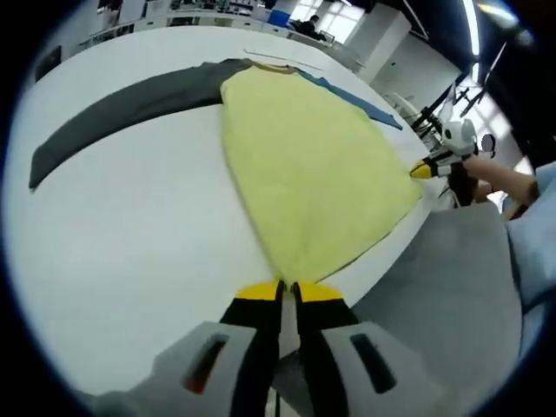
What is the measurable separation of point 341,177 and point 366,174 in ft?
0.19

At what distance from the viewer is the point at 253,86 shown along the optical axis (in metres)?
0.25

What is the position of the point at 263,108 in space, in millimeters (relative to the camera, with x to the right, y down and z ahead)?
(-31, -133, 226)

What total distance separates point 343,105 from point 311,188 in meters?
0.29

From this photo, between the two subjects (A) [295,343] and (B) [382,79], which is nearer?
(A) [295,343]

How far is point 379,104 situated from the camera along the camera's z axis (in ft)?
1.86

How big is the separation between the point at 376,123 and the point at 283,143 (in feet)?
1.14

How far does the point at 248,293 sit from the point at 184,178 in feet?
0.37

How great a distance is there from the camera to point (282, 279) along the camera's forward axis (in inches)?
5.27

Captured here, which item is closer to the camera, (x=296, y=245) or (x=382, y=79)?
(x=296, y=245)

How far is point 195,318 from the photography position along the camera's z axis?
0.308ft

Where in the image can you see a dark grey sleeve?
(122, 109)

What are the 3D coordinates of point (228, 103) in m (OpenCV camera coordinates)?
(-0.076, -0.132, 0.205)

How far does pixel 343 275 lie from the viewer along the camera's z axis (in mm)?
152

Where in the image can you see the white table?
(129, 243)

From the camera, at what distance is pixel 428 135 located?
4.421 feet

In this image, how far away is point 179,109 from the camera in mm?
176

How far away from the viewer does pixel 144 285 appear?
9.0 centimetres

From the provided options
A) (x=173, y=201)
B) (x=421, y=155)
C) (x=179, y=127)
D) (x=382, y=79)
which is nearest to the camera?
(x=173, y=201)
